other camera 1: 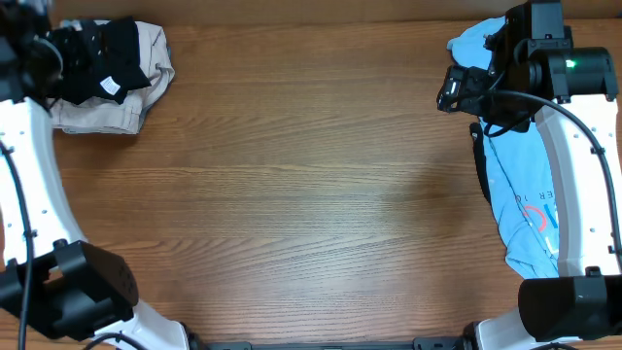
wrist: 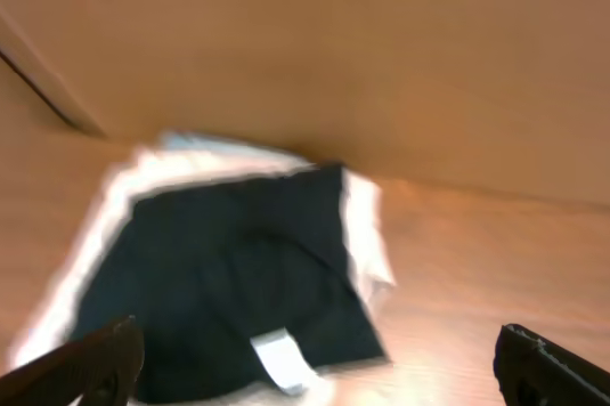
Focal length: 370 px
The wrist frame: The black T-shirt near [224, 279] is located 198 mm from the end effector's fingertips.
